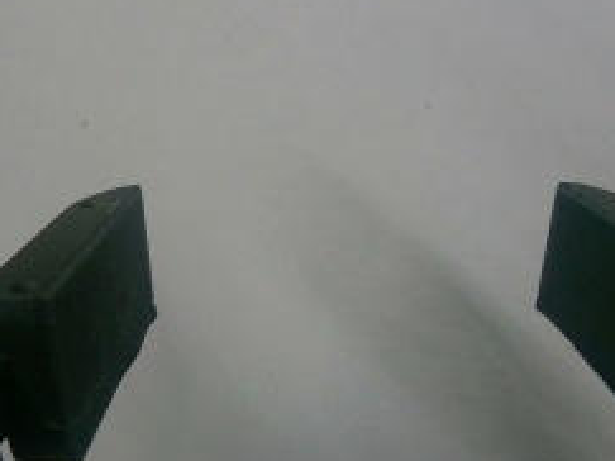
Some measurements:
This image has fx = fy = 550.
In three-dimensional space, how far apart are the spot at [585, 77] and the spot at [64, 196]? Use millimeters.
Around 158 mm
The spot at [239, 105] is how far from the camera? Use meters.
Around 0.172 m
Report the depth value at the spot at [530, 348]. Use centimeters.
Around 12.8 cm
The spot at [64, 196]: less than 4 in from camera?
No
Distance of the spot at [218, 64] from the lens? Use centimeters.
Around 18.1 cm
